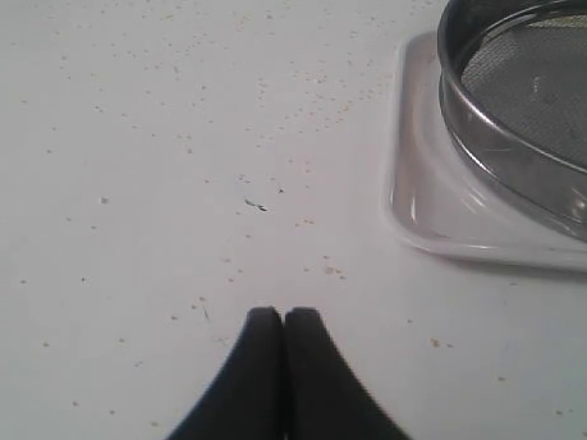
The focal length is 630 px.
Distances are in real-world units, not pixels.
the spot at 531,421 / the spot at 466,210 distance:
4 inches
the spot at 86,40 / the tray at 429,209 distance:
12 inches
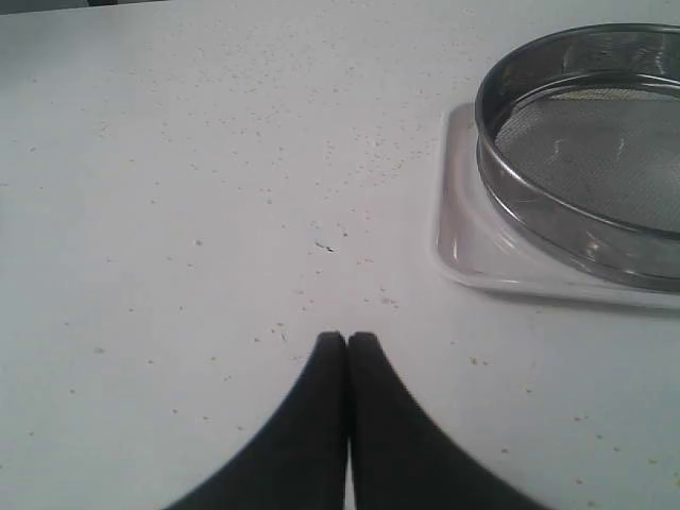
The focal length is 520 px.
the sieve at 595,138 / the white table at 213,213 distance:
11 inches
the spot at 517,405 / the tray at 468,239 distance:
4 inches
